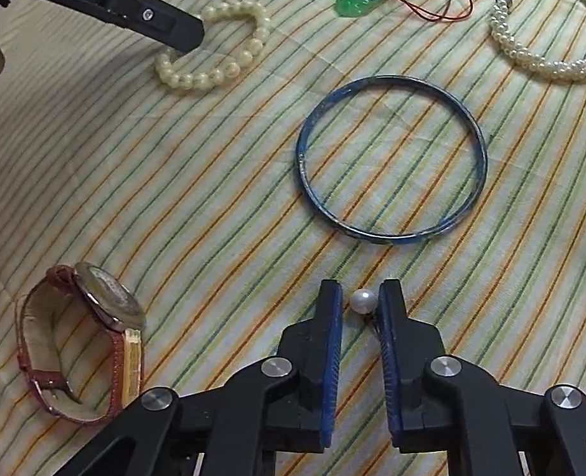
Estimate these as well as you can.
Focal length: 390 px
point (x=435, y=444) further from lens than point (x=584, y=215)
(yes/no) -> No.
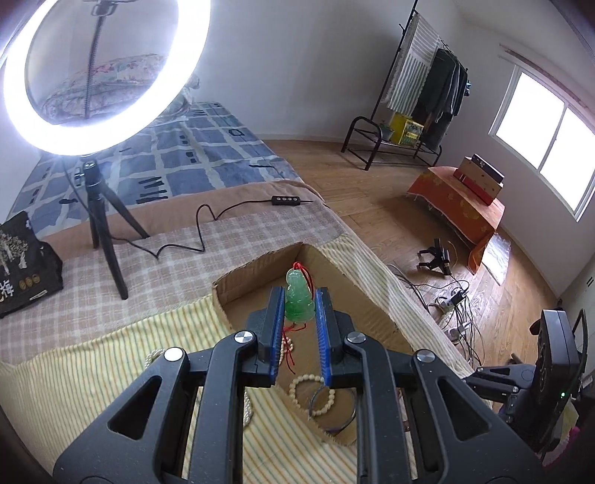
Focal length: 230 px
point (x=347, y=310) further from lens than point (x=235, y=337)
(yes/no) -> Yes.
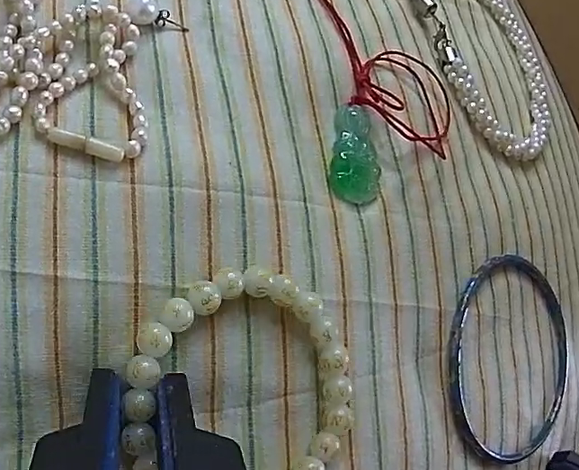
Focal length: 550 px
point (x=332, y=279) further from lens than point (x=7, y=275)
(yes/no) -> Yes.
